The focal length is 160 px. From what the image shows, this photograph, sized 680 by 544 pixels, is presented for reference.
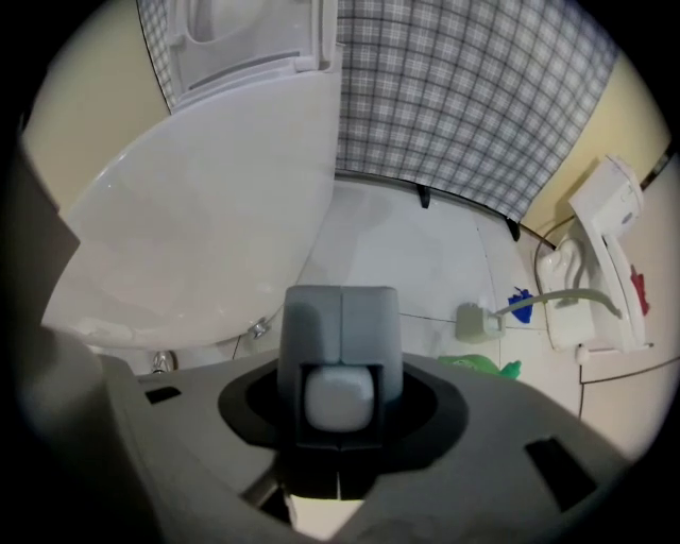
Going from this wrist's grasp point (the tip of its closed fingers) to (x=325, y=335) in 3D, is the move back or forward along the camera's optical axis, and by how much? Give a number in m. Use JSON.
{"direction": "back", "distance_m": 0.041}

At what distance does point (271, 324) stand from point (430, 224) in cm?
65.0

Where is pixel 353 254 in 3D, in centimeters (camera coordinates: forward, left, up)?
(50.2, -3.6, 5.0)

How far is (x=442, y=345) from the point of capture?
15.00 inches

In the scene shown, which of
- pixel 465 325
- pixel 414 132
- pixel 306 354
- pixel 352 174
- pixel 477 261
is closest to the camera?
pixel 306 354

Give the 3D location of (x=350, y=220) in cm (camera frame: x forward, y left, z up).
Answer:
(56.2, -3.0, 17.9)

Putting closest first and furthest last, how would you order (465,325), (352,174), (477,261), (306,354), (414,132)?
(306,354), (465,325), (414,132), (477,261), (352,174)

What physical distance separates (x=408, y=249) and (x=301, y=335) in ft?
1.72

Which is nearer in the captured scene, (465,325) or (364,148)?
(465,325)

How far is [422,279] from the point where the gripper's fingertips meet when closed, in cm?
44.7

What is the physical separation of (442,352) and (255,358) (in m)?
0.47

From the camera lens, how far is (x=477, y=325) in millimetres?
327

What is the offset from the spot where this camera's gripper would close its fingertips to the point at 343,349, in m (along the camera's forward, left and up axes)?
(-0.042, -0.008, 0.019)

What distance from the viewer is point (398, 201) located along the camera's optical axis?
0.62 meters

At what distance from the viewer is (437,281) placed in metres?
0.47

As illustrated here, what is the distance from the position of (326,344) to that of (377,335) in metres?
0.02

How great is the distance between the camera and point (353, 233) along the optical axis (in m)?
0.54

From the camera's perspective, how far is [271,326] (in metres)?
0.38

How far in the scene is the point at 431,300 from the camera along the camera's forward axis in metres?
0.44

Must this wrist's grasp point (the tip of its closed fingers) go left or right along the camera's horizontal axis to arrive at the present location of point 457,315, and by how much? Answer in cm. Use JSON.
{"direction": "right", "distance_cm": 36.0}

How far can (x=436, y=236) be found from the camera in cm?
54.9

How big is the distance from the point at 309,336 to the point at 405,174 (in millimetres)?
719

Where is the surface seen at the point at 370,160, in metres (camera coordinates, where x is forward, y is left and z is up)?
(0.559, -0.113, 0.434)

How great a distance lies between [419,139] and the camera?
44.0 centimetres

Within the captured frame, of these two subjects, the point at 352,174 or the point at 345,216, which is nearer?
the point at 345,216

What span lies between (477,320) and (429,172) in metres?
0.56

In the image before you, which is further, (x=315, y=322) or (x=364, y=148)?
(x=364, y=148)
